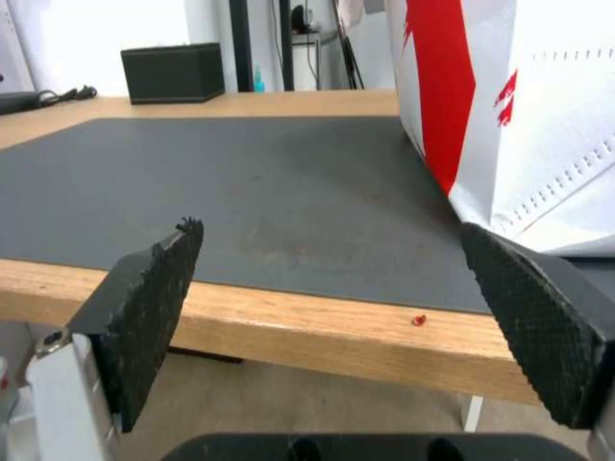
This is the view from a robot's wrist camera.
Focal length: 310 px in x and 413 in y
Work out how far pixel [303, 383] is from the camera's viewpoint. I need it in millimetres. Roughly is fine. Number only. 1143
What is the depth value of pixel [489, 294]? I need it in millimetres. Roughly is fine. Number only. 110
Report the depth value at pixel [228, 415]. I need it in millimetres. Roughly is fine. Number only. 1072
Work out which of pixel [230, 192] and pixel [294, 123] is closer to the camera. pixel [230, 192]
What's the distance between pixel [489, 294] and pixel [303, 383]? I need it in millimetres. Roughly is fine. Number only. 1112
